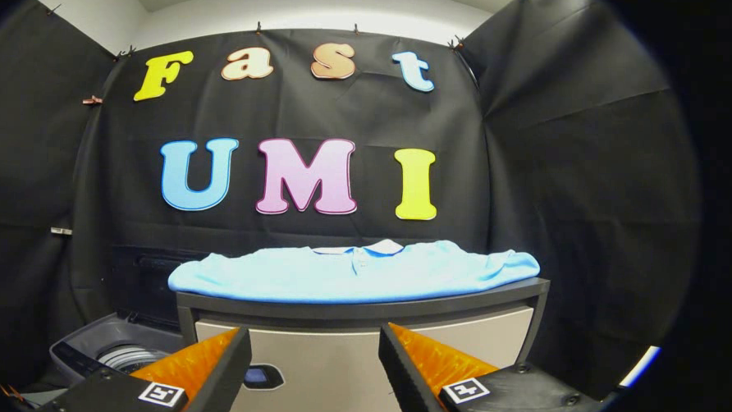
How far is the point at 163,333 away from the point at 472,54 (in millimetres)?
1683

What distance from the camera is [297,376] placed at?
19.6cm

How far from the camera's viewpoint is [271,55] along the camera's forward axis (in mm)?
974

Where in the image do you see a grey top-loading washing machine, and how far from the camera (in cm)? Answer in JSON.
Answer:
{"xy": [112, 350], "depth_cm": 31.9}

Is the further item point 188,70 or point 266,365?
point 188,70

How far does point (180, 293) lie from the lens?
7.23 inches

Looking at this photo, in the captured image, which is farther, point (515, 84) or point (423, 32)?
point (423, 32)

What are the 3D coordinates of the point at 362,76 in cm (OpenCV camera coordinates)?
(1.0, -63.9, 104.1)

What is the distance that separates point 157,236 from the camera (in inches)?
30.17

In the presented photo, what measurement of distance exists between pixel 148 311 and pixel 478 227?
1.133 m

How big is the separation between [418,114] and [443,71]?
0.358 m

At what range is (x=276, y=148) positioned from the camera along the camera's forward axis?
92.7 cm

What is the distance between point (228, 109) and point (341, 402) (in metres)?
1.100

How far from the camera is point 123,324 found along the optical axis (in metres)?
0.387

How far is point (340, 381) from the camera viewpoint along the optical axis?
202 mm

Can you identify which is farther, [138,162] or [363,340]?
[138,162]

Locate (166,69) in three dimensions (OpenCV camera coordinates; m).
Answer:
(-0.893, -0.783, 0.854)

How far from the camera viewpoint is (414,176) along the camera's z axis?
1.008 m
